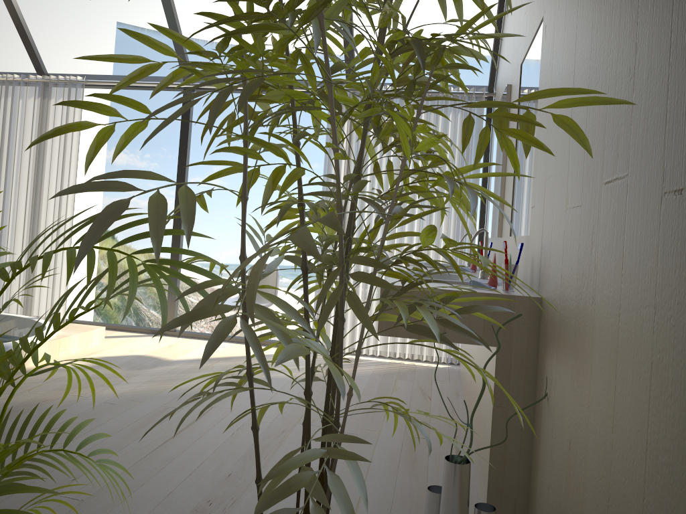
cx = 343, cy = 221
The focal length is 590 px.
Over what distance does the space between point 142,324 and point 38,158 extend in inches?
394

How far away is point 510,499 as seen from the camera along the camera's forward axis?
76.4 inches

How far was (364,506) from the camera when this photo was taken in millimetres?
2048

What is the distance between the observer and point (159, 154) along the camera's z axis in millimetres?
14406

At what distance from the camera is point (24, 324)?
14.3 feet

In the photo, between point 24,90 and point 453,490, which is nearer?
point 453,490

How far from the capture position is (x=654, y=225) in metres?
0.97

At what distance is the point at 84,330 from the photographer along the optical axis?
4.19 metres

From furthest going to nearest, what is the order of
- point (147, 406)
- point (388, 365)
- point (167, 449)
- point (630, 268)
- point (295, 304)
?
point (295, 304), point (388, 365), point (147, 406), point (167, 449), point (630, 268)

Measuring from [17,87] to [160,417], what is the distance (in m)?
3.63

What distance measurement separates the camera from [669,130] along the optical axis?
3.06ft

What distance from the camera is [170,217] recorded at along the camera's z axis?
104cm

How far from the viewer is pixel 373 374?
4.03 metres

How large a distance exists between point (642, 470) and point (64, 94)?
513 centimetres

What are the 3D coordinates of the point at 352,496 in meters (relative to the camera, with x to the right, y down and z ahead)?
(0.03, 0.99, 2.12)

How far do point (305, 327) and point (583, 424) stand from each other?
0.86 meters

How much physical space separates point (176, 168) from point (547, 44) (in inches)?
525

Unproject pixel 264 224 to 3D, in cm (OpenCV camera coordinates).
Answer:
(-199, 8, 1510)

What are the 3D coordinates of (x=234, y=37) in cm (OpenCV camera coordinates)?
(-14, -24, 77)

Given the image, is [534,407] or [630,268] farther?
[534,407]

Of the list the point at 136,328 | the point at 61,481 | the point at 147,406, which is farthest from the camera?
the point at 136,328

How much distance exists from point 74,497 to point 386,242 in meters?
2.96

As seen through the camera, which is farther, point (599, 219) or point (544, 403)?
point (544, 403)
